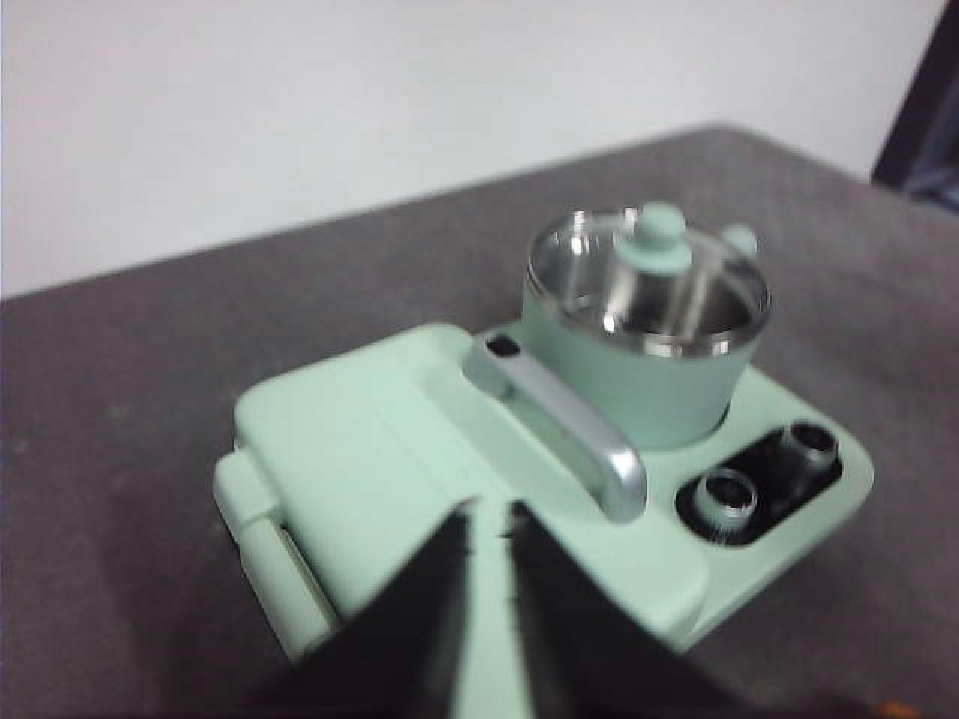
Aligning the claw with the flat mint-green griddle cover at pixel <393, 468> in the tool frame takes 5.5 centimetres left and 11.6 centimetres down.
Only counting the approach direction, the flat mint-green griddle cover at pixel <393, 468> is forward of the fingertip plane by 22.6 centimetres.
